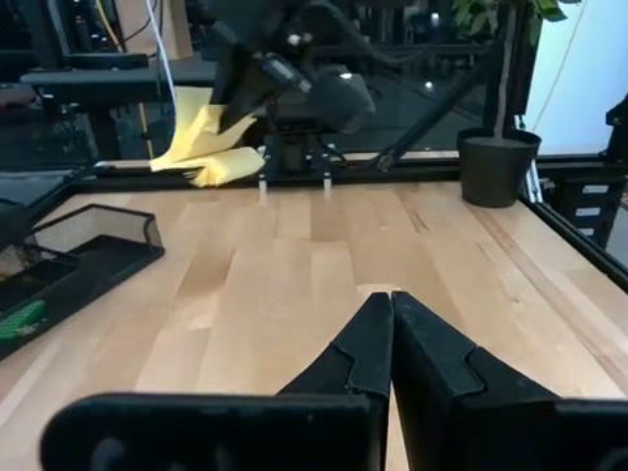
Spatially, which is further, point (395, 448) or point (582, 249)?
point (582, 249)

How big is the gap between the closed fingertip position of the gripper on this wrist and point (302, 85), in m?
0.256

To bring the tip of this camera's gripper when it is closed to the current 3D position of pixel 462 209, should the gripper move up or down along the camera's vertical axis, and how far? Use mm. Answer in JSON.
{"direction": "up", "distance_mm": 58}

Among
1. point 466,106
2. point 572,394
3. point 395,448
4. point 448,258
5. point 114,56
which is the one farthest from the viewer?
point 114,56

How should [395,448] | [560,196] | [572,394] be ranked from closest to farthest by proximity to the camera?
[395,448], [572,394], [560,196]

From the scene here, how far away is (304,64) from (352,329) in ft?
0.964

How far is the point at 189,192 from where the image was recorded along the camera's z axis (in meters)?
0.707

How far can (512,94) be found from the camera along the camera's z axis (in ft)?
2.006

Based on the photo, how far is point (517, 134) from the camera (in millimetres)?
624

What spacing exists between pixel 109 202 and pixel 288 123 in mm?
304

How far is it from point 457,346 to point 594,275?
1.551ft

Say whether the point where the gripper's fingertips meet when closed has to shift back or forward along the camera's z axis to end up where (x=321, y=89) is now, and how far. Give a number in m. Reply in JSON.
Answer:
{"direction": "forward", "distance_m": 0.212}

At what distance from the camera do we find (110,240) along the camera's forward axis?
549mm

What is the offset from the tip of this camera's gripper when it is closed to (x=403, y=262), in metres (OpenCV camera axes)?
(0.086, 0.011, 0.381)

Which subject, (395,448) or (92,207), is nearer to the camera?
(395,448)

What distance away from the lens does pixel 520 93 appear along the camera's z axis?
62.4 cm

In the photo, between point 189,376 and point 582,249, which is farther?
point 582,249

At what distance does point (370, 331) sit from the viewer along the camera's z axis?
0.079 m

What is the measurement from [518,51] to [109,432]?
0.678m

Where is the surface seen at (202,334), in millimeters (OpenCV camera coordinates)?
(-101, 90, 392)

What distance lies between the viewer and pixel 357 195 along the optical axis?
674 mm

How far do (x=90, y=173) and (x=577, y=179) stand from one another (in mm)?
848

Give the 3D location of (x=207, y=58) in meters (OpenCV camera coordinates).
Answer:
(-0.291, -0.489, 1.194)

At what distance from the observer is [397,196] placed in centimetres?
66.8

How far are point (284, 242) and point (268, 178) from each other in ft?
0.657

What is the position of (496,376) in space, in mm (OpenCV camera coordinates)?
(27, 21, 61)

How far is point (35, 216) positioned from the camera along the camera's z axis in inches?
24.46
